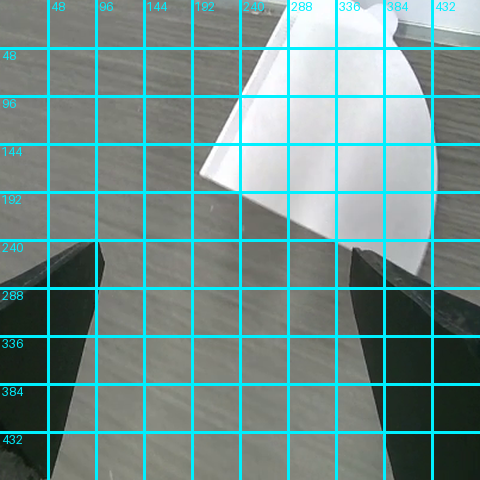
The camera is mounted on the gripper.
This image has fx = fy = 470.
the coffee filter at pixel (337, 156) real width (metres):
0.103
